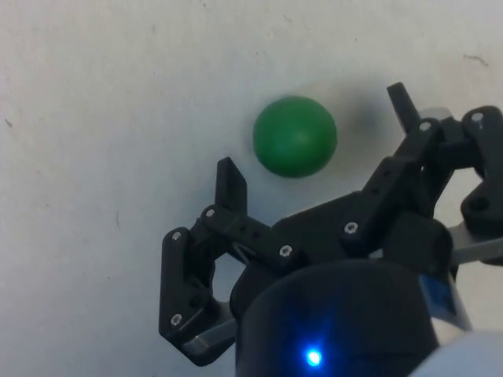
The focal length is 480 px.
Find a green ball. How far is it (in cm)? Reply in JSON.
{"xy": [295, 136], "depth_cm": 23.4}
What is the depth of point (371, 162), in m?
0.293
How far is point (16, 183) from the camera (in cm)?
29.2
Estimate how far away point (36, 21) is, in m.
0.239
